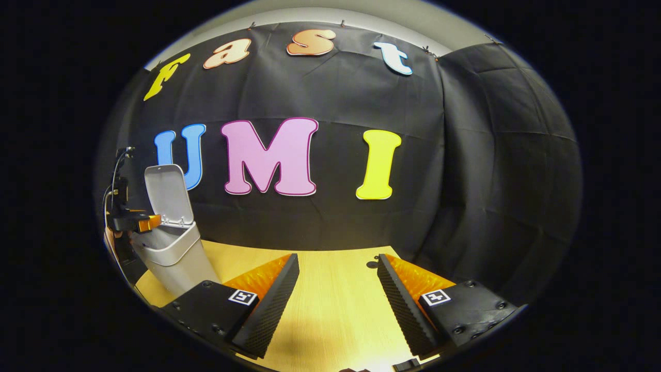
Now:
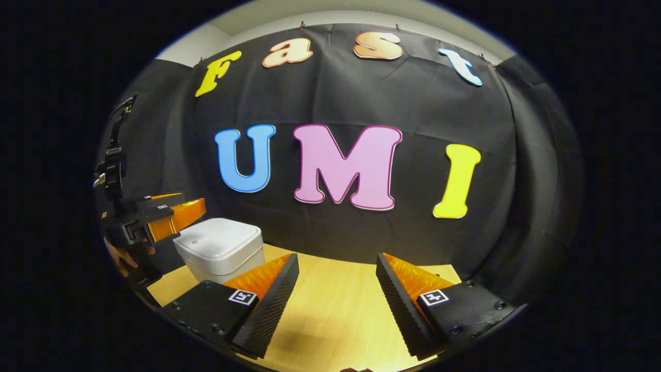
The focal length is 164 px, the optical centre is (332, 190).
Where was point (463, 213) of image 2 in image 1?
[389, 194]
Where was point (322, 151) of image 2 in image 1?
[246, 144]
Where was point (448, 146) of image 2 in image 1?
[365, 132]
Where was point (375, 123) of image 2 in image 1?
[294, 115]
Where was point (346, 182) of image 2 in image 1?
[269, 172]
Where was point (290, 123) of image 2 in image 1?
[219, 121]
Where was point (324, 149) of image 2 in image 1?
[248, 143]
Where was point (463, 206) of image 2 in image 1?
[387, 187]
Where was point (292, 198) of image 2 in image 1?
[223, 191]
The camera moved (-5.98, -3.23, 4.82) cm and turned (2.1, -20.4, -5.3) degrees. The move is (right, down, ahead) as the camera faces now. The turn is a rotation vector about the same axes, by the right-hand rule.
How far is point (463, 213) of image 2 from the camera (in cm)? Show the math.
Match in image 1: (389, 194)
Lens distortion: too large to triangulate
Depth ≈ 49.1 cm
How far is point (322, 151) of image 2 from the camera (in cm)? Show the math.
Match in image 1: (246, 144)
Lens distortion: too large to triangulate
Depth ≈ 53.0 cm
